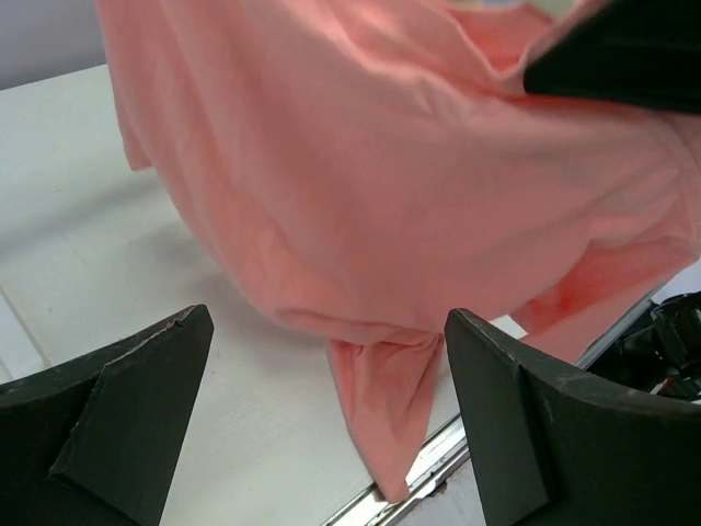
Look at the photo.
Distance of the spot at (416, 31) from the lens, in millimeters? The spot at (416, 31) has a depth from the camera of 207 mm.
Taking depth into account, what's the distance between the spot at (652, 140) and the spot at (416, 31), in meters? The distance separating the spot at (652, 140) and the spot at (416, 31) is roughly 0.125 m.
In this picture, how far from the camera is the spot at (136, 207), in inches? The spot at (136, 207) sits 21.6 in from the camera.
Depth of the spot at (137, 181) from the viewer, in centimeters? The range from the camera to the spot at (137, 181) is 56.6 cm.
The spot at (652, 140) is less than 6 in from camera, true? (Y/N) N
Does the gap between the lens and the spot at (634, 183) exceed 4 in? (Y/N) Y
